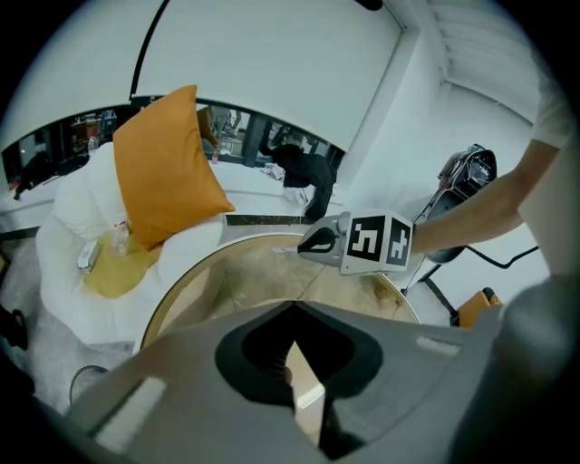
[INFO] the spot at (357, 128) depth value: 104.9 centimeters.
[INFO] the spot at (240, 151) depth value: 96.6 centimeters.
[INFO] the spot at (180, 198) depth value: 33.6 centimeters.
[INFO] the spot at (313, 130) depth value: 93.0 centimeters.
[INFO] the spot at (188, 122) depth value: 29.7 centimeters.
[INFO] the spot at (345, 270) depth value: 16.9 centimeters.
